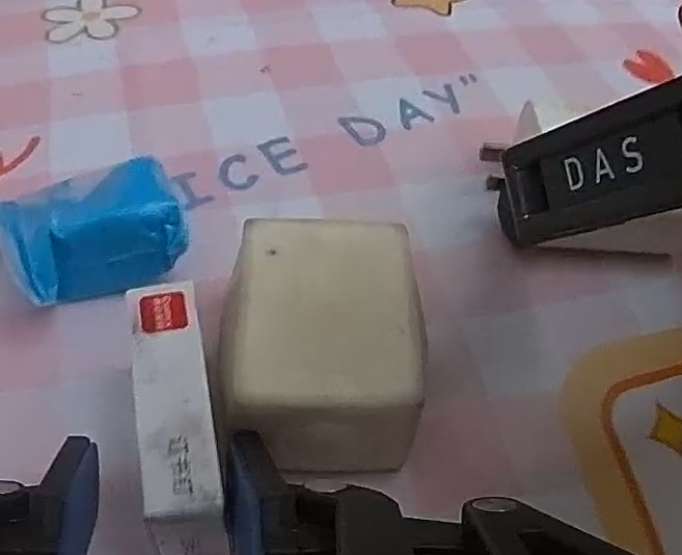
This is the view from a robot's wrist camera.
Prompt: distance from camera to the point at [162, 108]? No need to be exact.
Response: The depth is 26 centimeters.

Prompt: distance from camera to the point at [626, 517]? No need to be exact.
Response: The depth is 18 centimeters.

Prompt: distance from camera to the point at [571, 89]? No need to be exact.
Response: The depth is 29 centimeters.

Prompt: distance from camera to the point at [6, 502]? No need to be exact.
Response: The depth is 9 centimeters.

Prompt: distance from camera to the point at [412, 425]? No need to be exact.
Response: The depth is 17 centimeters.

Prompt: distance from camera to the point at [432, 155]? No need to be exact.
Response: The depth is 25 centimeters.

